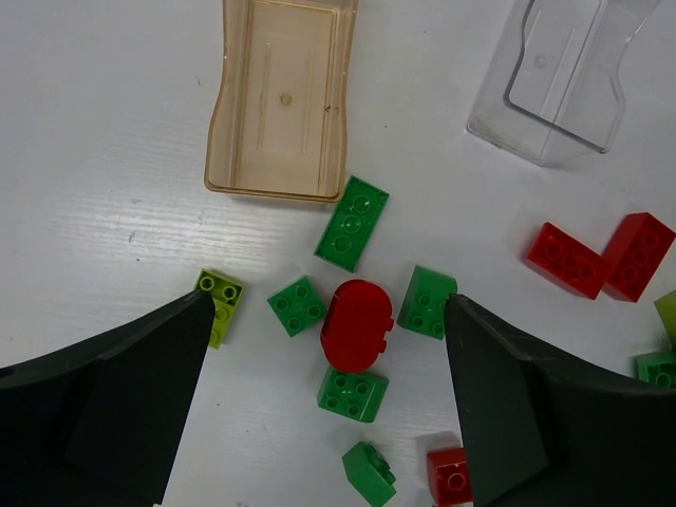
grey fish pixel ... not in the image
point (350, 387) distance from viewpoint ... 29.4 centimeters
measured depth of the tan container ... 30.3 centimeters
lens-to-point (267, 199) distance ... 30.3 centimeters
